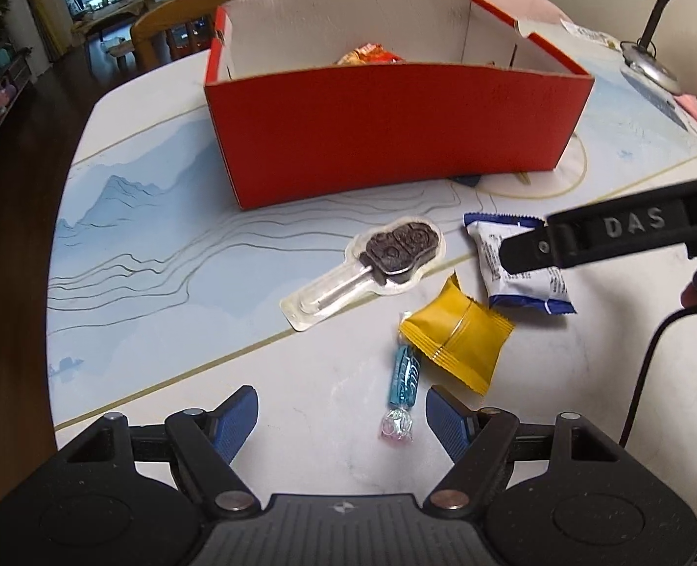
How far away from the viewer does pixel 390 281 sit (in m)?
0.230

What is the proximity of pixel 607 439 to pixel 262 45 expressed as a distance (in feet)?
1.379

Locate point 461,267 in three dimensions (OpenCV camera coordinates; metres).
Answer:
(0.076, -0.011, 0.238)

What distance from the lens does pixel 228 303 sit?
0.730 feet

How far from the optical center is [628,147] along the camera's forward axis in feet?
1.116

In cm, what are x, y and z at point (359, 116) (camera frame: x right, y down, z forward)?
(0.7, -10.3, 21.0)

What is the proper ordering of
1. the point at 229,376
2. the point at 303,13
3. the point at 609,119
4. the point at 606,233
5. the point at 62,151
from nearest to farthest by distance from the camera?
the point at 606,233 → the point at 229,376 → the point at 303,13 → the point at 609,119 → the point at 62,151

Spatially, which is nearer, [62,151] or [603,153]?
[603,153]

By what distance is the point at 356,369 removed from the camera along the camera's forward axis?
20.1 centimetres

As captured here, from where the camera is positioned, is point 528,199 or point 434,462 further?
point 528,199

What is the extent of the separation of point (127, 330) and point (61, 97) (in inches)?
131.68

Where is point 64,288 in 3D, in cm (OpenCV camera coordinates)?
(-22.7, 0.0, 22.9)

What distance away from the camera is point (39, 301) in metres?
1.079

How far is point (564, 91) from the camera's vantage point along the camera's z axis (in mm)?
209

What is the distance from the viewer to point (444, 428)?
0.115 metres

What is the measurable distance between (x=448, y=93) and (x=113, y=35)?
14.114ft

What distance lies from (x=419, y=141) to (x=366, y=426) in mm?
188

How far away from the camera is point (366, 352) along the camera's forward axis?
207mm

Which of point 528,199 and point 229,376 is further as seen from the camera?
point 528,199

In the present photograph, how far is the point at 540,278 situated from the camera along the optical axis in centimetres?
20.9

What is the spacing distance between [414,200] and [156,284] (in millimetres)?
196

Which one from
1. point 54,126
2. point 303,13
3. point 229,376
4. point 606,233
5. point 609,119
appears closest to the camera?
point 606,233

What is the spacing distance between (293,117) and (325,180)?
0.062 m
